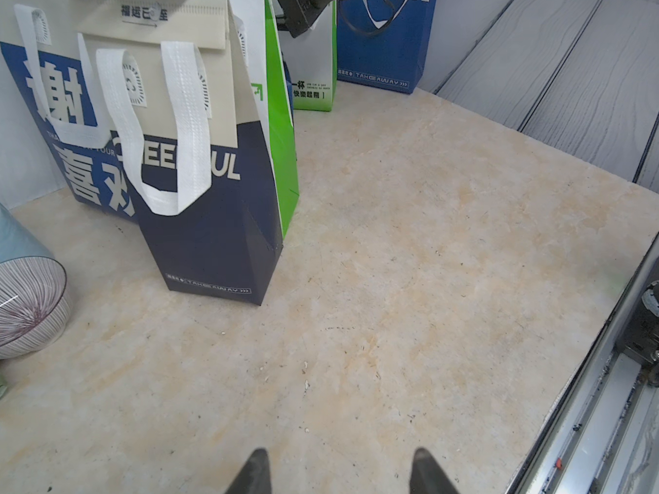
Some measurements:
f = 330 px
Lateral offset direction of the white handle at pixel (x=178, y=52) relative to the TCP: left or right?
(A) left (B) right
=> A
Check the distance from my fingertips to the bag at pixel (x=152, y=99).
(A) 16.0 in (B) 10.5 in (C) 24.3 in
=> B
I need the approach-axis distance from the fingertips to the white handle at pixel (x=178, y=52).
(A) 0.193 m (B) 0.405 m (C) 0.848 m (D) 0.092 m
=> A
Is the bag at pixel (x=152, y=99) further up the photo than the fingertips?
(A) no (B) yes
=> B
